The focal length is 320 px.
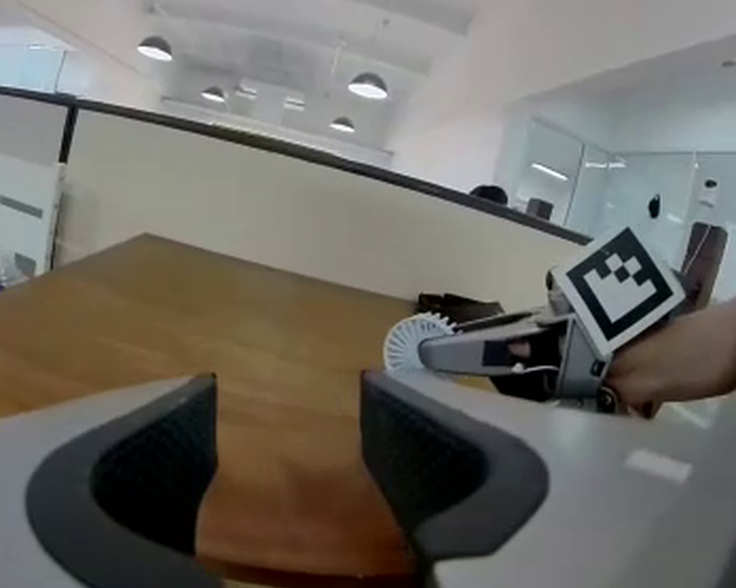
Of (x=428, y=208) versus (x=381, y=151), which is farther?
(x=381, y=151)

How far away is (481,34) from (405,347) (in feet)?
15.115

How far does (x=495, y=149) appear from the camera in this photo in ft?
11.252

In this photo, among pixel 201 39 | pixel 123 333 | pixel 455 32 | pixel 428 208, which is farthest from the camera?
pixel 201 39

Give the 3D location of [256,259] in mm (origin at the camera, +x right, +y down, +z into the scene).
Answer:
(-250, -74, 689)

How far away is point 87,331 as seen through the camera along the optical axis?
273 mm

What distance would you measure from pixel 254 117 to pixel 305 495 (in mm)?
6690

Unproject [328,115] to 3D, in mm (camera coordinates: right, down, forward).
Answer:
(-683, -3517, 5612)

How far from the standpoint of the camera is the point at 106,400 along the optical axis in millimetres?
75

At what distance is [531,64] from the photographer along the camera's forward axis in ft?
7.966

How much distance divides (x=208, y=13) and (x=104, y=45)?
1.828 m

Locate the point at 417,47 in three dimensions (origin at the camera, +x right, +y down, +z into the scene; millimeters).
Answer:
(946, -3752, 4084)

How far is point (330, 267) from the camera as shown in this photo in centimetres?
72.8

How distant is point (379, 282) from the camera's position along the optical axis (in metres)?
0.762

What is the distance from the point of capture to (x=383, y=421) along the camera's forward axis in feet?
0.371

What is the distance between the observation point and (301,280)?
2.237 ft

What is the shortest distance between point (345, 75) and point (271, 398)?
640.1 cm

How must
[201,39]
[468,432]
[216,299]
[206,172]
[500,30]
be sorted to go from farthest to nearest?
[201,39] → [500,30] → [206,172] → [216,299] → [468,432]

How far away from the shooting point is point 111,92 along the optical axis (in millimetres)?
3486

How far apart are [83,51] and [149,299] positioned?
5.694 metres

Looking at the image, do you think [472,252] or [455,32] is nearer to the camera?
[472,252]

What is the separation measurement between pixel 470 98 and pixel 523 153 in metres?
0.987

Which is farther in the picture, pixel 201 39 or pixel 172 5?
pixel 201 39
